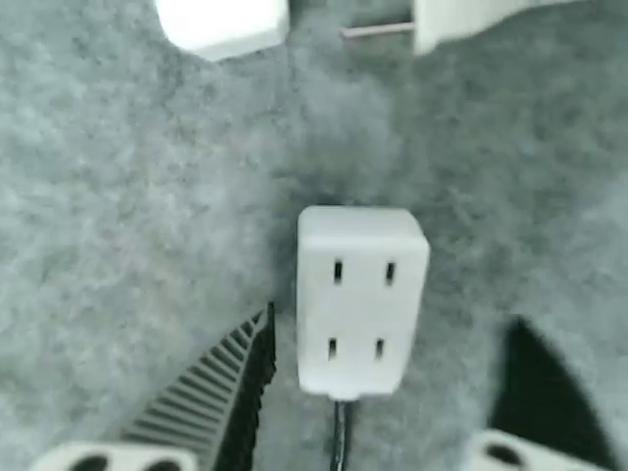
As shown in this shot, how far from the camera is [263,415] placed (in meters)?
0.142

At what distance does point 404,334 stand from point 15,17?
11.5 centimetres

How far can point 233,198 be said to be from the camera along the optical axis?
115 millimetres

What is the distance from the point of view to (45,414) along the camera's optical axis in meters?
0.137

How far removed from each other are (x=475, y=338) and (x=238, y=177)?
8.6 centimetres

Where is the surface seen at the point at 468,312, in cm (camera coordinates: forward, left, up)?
(13.3, -4.7, -2.3)

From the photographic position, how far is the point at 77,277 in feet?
0.397

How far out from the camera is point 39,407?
0.446 feet

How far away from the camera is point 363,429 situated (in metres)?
0.148

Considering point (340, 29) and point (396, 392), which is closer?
point (340, 29)

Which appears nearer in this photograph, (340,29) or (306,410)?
(340,29)

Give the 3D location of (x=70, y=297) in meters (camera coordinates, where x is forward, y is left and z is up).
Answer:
(0.123, 0.067, -0.017)

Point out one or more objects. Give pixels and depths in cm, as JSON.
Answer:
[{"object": "grey worktop", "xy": [119, 196], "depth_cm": 11.3}]

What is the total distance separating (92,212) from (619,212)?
0.142m

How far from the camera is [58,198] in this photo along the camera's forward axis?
0.370 feet

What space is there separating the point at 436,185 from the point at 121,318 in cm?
9.5

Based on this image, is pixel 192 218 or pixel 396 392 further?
pixel 396 392

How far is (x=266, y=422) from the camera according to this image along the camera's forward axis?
14.4cm
